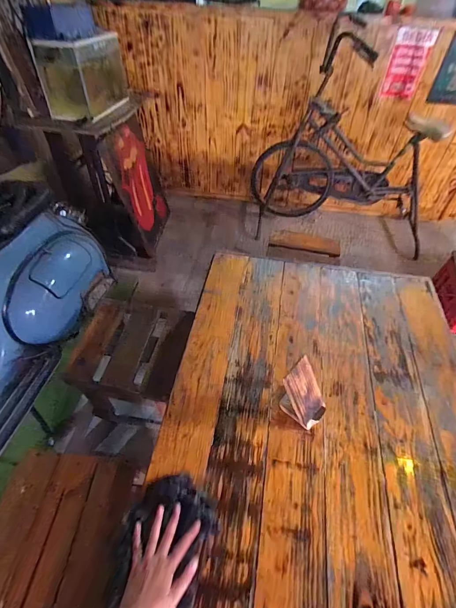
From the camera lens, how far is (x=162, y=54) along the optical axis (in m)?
1.795

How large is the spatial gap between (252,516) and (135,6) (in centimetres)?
230.4

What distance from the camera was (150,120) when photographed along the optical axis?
6.698ft

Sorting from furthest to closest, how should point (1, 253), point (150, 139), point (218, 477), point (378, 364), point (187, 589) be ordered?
1. point (150, 139)
2. point (1, 253)
3. point (378, 364)
4. point (218, 477)
5. point (187, 589)

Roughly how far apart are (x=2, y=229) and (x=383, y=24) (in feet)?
6.076

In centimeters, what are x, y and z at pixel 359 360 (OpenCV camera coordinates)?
(33.3, 14.2, 80.2)

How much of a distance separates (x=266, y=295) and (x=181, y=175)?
1.636 m

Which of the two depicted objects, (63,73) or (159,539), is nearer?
(159,539)

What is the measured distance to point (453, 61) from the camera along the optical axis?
152.8 cm

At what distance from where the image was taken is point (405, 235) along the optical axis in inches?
75.03

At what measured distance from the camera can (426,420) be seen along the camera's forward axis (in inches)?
27.46

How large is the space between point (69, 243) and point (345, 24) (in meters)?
1.538

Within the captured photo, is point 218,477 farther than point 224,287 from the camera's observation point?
No

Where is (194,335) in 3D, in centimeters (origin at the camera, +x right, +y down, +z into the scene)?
(-8.8, 8.5, 84.1)

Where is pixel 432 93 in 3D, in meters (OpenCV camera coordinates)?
(1.060, -1.090, 1.643)

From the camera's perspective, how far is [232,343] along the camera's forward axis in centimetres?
83.2

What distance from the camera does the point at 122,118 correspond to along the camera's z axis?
150.8 centimetres

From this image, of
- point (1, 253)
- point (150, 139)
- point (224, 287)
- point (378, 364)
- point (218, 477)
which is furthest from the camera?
point (150, 139)

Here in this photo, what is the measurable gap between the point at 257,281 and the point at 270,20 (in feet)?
4.877

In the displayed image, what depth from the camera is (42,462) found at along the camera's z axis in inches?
29.82

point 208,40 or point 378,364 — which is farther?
point 208,40

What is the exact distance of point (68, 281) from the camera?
1.170m

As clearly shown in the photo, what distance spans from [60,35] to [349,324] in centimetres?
148.9
